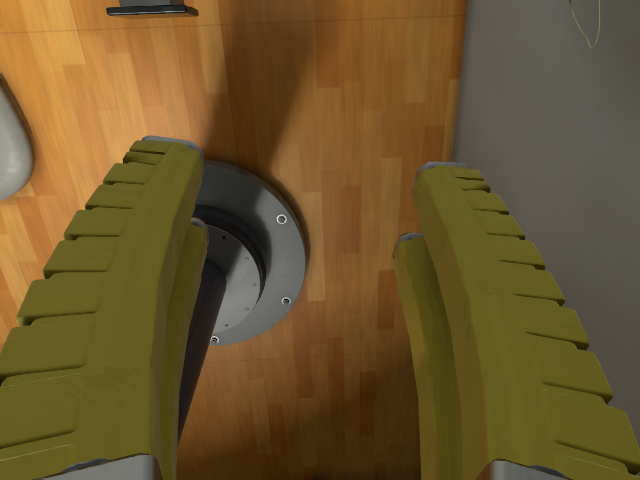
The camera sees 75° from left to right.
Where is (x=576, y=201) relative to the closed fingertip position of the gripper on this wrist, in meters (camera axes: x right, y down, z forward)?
(0.360, -0.044, 0.430)

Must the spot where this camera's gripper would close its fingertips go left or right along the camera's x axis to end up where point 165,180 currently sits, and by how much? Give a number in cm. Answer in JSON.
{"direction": "left", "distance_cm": 3.7}

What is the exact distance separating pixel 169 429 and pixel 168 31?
3.284 ft

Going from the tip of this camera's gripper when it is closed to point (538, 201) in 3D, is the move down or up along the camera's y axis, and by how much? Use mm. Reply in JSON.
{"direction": "up", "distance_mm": 53}

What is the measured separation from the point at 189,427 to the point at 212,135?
988 millimetres

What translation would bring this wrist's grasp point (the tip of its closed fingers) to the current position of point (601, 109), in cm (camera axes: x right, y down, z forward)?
(35.6, -15.3, 37.2)

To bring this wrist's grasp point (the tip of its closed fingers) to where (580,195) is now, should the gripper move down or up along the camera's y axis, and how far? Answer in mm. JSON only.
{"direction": "up", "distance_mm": 51}

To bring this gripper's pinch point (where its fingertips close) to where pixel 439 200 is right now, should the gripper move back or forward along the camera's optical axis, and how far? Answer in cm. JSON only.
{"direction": "back", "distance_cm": 2.5}

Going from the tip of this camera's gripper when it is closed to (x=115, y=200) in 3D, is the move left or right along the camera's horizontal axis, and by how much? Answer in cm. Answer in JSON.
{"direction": "left", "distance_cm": 4.5}

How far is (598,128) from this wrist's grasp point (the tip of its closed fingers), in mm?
537

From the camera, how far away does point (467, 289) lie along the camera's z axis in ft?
0.302

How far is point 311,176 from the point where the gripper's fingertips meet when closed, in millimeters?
924

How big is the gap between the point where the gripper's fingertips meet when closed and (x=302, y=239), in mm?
939

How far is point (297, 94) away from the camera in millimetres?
973

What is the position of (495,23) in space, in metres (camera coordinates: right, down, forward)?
(0.332, -0.410, 0.786)

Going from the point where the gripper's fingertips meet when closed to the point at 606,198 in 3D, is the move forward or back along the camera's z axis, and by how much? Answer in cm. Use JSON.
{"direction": "forward", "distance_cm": 37.2}

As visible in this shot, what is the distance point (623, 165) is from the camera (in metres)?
0.488

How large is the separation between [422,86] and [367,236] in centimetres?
40.1

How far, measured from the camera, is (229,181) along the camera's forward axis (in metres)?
1.007

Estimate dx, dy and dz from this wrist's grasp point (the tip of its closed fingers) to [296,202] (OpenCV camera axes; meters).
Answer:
(-0.057, -0.088, 0.938)
